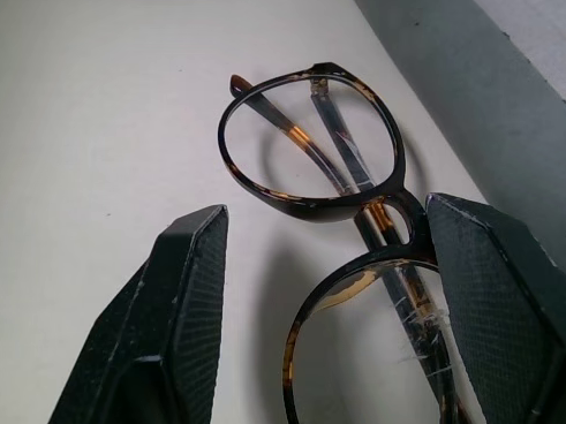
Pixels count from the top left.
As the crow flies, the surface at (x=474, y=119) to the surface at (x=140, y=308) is 10cm.
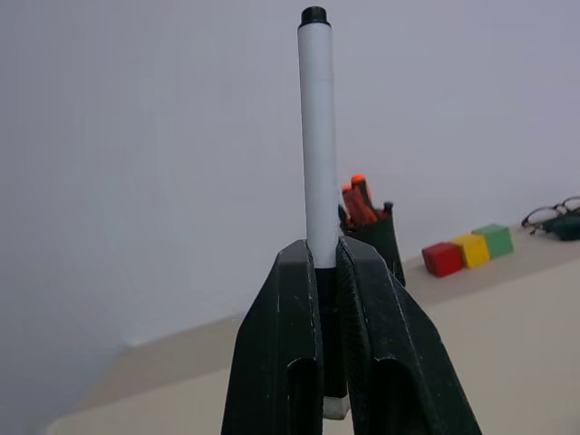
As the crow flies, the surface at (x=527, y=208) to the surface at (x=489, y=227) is 14cm.
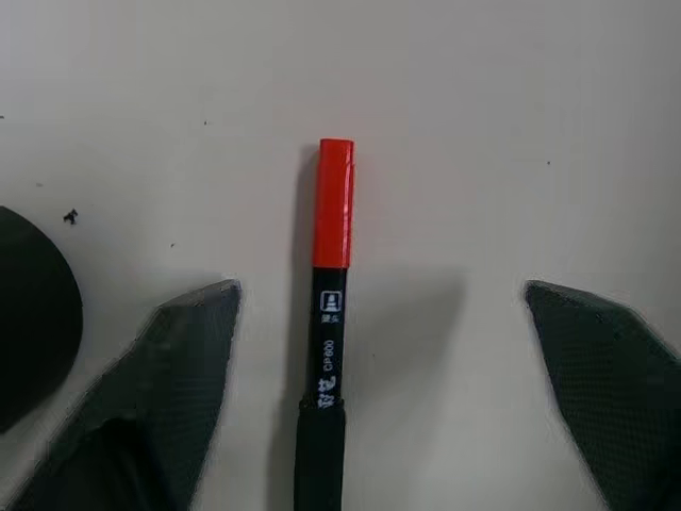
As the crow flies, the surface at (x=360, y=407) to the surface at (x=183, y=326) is 6cm.
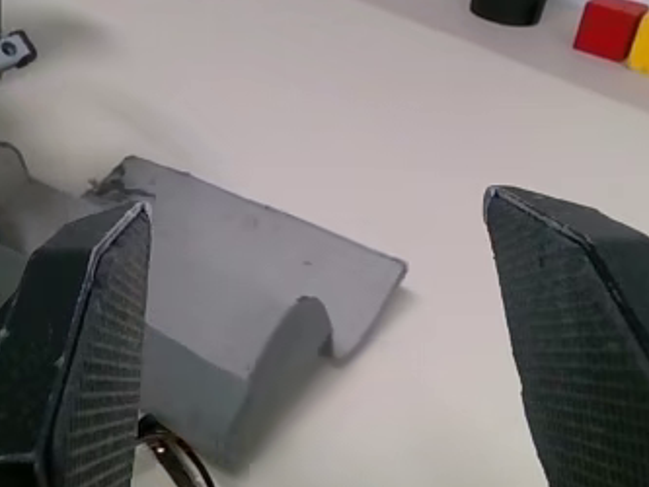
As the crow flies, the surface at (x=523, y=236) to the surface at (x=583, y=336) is 2cm.
